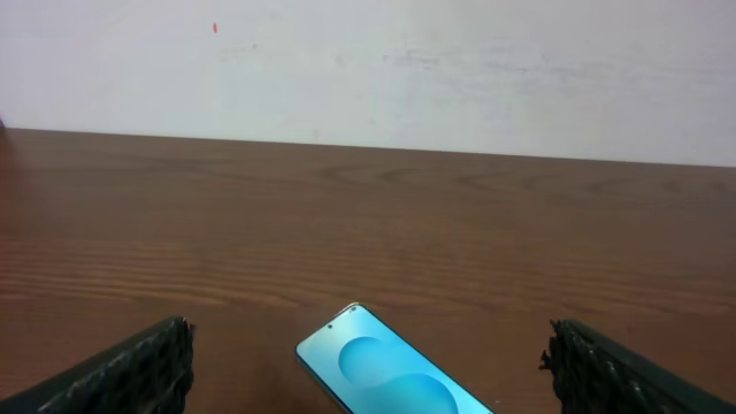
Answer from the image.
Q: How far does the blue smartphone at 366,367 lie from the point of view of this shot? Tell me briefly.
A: Its depth is about 0.264m.
